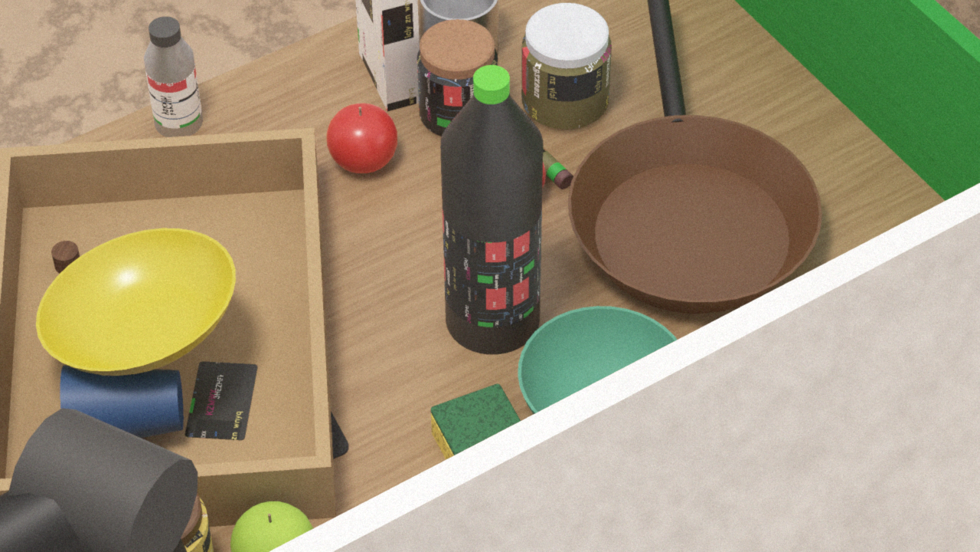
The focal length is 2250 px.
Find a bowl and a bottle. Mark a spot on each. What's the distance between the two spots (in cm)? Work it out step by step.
Bowl: pixel (136, 301), depth ~ 204.0 cm
Bottle: pixel (491, 218), depth ~ 192.9 cm
Difference in the image plane ~ 33.0 cm
Depth difference = 204.0 - 192.9 = 11.1 cm
Straight-line distance = sqrt(difference in the image plane**2 + depth difference**2) = sqrt(33.0**2 + 11.1**2) = 34.8 cm
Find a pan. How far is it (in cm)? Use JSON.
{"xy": [692, 202], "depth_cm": 218.6}
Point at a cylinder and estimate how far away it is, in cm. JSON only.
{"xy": [64, 254], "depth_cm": 212.0}
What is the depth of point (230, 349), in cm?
207.1
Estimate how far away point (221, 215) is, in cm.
218.0
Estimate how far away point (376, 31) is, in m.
2.220
